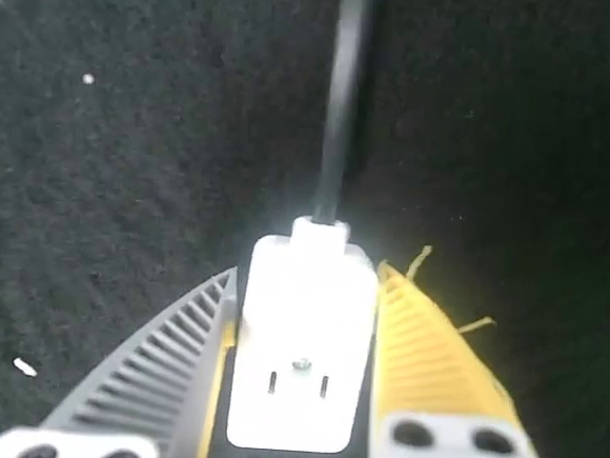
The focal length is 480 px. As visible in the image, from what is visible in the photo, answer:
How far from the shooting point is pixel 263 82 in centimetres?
10.3

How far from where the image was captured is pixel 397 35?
0.10 meters

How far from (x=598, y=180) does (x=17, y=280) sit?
0.466 feet

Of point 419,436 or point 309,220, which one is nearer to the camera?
point 419,436

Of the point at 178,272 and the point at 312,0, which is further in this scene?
the point at 178,272

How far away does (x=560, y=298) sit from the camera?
11.9 centimetres

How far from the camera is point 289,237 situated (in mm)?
115

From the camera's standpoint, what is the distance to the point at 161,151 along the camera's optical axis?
10.9 centimetres

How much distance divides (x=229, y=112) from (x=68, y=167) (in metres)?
0.04

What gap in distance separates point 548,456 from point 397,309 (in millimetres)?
73

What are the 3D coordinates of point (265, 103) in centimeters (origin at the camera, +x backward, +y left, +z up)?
(-10.4, 0.9, 2.7)

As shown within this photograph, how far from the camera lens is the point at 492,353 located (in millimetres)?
126

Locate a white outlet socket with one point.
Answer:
[303,354]

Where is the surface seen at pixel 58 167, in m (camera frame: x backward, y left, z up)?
(-0.111, 0.058, 0.014)

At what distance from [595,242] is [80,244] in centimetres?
12.4

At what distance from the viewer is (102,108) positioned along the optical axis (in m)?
0.11

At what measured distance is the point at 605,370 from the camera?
127mm
